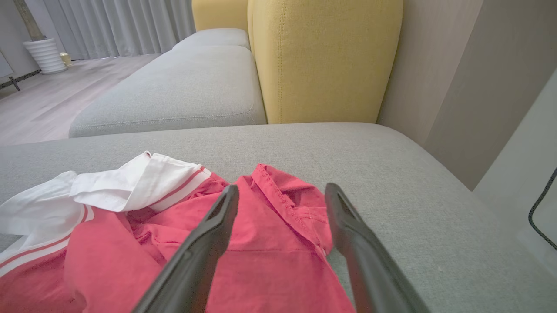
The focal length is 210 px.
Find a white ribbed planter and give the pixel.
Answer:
(45, 54)

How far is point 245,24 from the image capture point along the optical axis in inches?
92.01

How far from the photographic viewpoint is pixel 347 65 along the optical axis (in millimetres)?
496

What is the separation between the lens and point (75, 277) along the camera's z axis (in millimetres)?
163

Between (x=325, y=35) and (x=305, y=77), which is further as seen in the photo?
(x=305, y=77)

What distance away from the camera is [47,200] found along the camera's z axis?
0.21 metres

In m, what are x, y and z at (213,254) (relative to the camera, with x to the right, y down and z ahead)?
(-0.025, 0.030, 0.080)

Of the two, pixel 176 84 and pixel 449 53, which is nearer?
pixel 449 53

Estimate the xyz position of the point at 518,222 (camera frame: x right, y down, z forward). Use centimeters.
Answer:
(58.9, 12.0, 49.8)

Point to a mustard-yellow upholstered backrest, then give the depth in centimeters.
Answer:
(326, 60), 48.4 centimeters

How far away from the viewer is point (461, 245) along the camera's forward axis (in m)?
0.23

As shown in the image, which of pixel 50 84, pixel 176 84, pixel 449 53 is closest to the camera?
pixel 449 53

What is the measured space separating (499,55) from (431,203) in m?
0.34

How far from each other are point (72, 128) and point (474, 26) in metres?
0.93

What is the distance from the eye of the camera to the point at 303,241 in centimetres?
19.7

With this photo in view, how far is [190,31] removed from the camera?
121.47 inches

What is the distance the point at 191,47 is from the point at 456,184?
57.83 inches

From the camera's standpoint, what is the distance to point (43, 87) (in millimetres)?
2021

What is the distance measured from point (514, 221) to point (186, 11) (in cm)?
390.5
